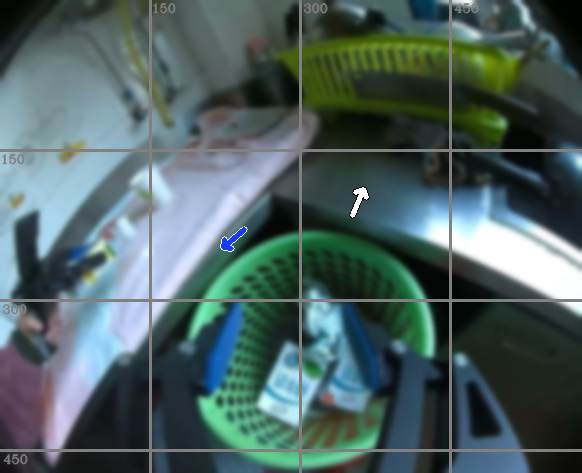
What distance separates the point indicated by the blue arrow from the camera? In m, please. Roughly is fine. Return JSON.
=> {"estimate_m": 0.29}
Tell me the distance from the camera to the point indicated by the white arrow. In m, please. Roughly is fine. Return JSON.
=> {"estimate_m": 0.26}
